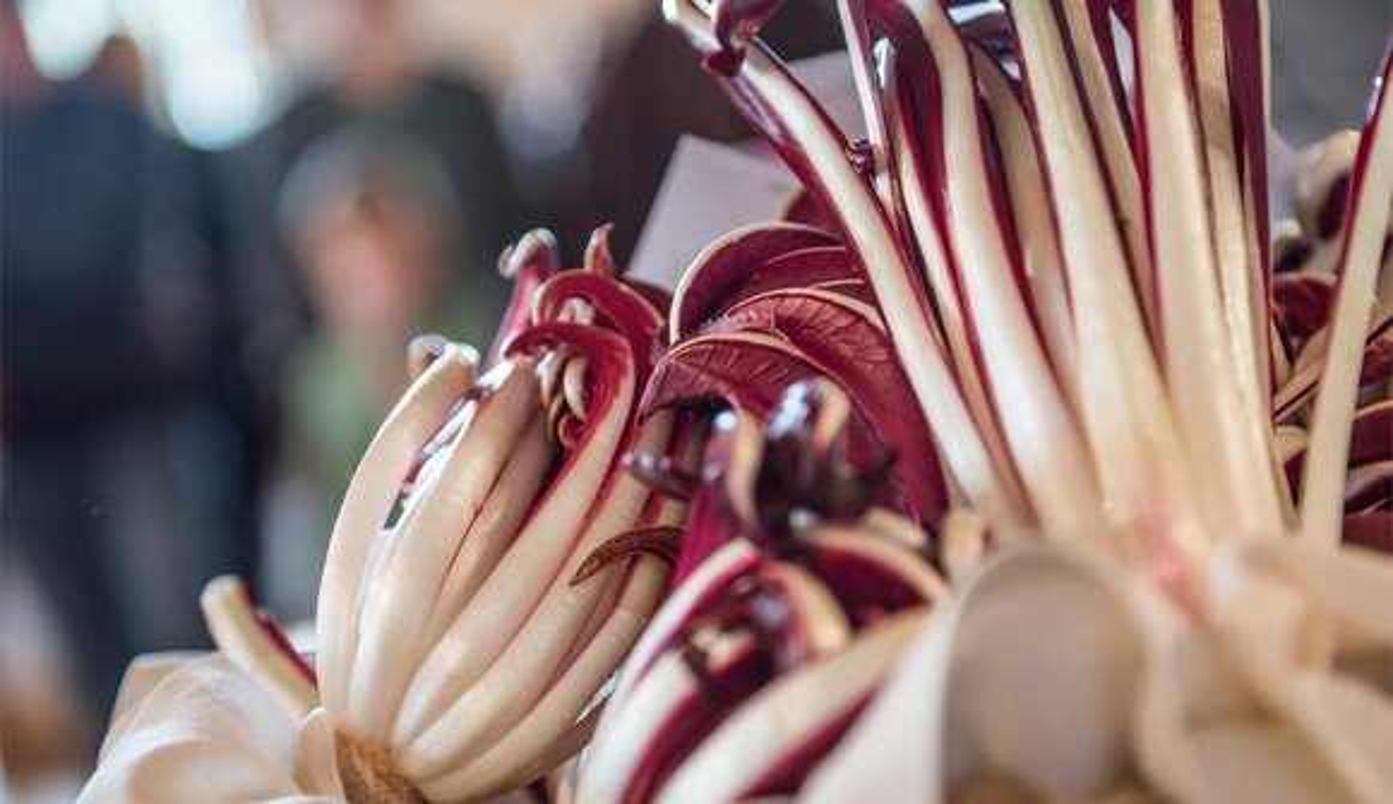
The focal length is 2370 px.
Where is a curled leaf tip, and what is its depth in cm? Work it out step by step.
Location: (630, 550)
Edges: (572, 577), (683, 534)
Size in pixels = √((683 - 572)² + (577 - 534)²) = 119 px
True size ≈ 3.3 cm
Distance from the camera = focal length · true size / size in pixels = 2370 · 3.3 / 119 = 65.7 cm
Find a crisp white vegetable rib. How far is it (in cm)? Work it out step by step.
Location: (945, 294)
Edges: (887, 78), (1012, 495)
Size in pixels = √((1012 - 887)² + (495 - 78)²) = 435 px
True size ≈ 11.7 cm
Distance from the camera = focal length · true size / size in pixels = 2370 · 11.7 / 435 = 63.7 cm
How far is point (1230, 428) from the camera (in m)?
0.594
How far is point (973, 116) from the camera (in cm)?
64.1
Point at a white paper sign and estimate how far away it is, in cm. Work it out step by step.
Location: (731, 181)
Edges: (630, 272), (851, 75)
Size in pixels = √((851 - 630)² + (272 - 75)²) = 296 px
True size ≈ 10.6 cm
Distance from the camera = focal length · true size / size in pixels = 2370 · 10.6 / 296 = 84.9 cm
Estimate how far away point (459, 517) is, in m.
0.679
